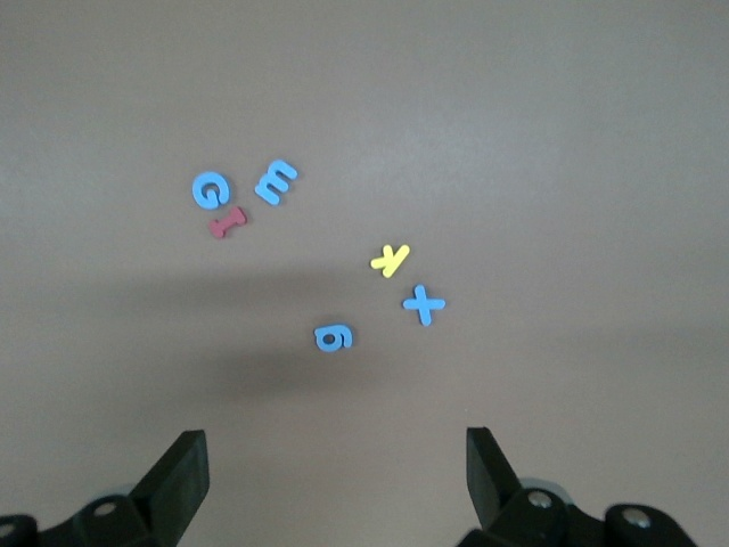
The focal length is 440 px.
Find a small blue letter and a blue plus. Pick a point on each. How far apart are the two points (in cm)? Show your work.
Small blue letter: at (209, 199), depth: about 38.5 cm
Blue plus: at (422, 302), depth: about 39.7 cm
Offset in the image plane: about 20.8 cm
Depth offset = 39.7 - 38.5 = 1.2 cm
Distance = sqrt(offset in the image plane^2 + depth offset^2) = sqrt(20.8^2 + 1.2^2) = 20.8 cm
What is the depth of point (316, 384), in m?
0.414
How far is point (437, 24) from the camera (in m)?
0.373
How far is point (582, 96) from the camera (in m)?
0.382
